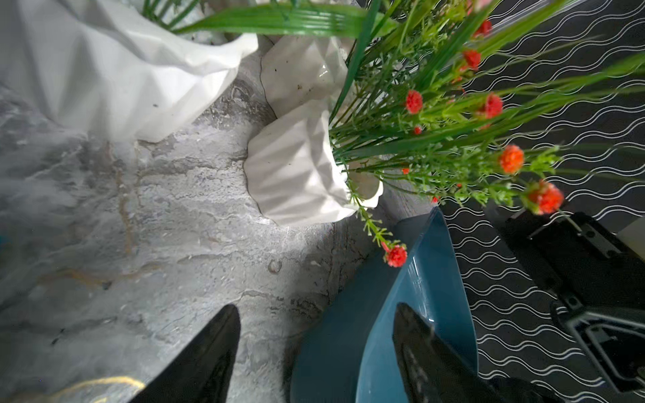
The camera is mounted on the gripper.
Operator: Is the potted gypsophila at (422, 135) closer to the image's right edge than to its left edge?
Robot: yes
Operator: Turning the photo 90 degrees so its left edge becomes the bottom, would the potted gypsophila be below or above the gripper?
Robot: above
